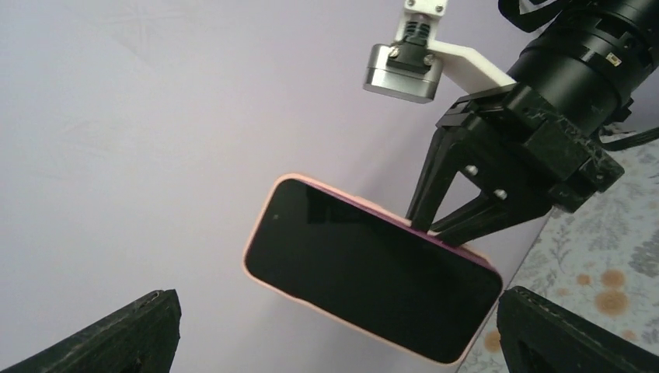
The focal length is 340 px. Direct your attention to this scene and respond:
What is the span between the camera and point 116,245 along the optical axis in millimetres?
405

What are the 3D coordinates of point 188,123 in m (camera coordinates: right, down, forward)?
(-0.186, -0.081, 0.438)

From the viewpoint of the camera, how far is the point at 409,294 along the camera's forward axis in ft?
0.67

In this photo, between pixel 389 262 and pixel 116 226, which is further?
pixel 116 226

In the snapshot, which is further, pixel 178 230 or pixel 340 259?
pixel 178 230

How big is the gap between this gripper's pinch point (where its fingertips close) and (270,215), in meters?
0.12

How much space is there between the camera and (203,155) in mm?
444

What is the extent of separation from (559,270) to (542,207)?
1.640 ft

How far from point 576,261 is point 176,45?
0.70 m

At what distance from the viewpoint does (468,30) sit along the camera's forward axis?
1.970ft

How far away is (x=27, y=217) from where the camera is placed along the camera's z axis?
1.222 feet

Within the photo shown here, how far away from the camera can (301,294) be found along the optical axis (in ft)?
0.69

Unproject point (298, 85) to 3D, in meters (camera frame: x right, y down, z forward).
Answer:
(-0.048, -0.147, 0.492)

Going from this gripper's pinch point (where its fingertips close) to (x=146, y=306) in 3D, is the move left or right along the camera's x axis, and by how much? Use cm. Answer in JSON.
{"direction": "left", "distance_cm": 4.6}

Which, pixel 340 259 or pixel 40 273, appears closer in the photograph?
pixel 340 259

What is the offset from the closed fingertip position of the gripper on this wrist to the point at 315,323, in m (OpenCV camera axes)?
(-0.024, 0.170, 0.401)

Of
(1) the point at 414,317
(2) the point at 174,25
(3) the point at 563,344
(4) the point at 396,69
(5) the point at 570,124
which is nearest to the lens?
(3) the point at 563,344

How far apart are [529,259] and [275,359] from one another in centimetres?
49.2

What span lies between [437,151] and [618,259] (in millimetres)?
505

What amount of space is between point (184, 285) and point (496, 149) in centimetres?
40.6

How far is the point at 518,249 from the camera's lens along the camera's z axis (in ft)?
2.12

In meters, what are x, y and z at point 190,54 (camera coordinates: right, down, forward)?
(-0.184, -0.173, 0.440)

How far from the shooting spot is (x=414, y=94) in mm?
187

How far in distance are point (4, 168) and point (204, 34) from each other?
0.28 metres

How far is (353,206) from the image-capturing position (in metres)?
0.20

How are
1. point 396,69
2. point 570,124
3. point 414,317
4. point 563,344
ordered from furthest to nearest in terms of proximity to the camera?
point 414,317 > point 396,69 > point 570,124 > point 563,344

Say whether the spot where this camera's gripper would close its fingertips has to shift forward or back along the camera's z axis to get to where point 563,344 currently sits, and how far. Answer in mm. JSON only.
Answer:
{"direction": "back", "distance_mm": 28}
